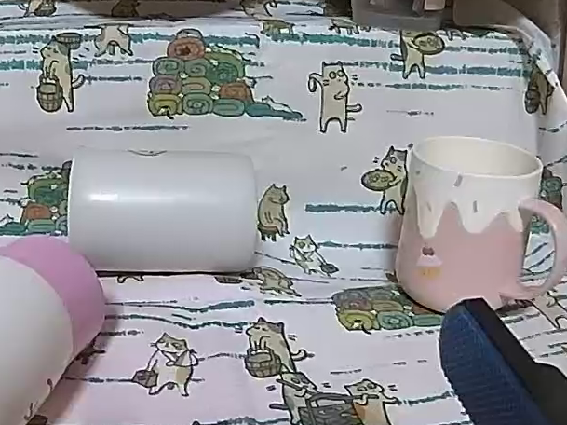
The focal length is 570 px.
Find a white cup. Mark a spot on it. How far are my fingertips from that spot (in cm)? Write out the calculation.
Where the fingertips would meet: at (209, 295), depth ≈ 12.9 cm
White cup: at (144, 212), depth ≈ 33.1 cm
Ahead = object depth - fingertip depth = 33.1 - 12.9 = 20.2 cm
Right of the fingertips ≈ -3.6 cm
Down from the fingertips ≈ 0.8 cm
Distance = sqrt(ahead^2 + right^2 + down^2) = sqrt(20.2^2 + (-3.6)^2 + 0.8^2) = 20.5 cm
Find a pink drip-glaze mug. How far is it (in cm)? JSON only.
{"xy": [475, 191], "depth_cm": 28.6}
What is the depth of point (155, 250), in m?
0.34
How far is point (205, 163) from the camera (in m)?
0.35
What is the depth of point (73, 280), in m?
0.26
